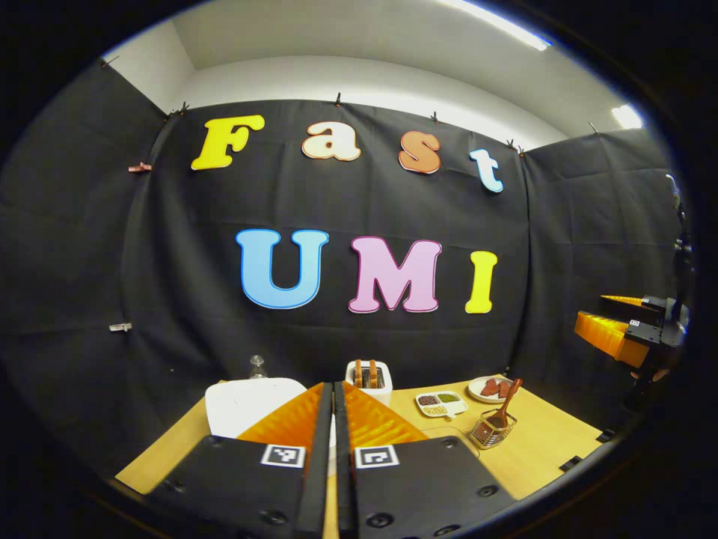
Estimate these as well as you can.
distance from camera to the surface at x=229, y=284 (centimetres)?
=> 75.1 centimetres.
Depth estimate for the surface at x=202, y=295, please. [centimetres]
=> 72.5 centimetres.
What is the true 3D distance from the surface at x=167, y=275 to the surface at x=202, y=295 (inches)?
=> 7.2 inches.
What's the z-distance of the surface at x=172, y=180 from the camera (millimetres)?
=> 696 millimetres.
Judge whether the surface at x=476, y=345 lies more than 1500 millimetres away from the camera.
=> No.
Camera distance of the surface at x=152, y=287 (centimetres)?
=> 67.3 centimetres.
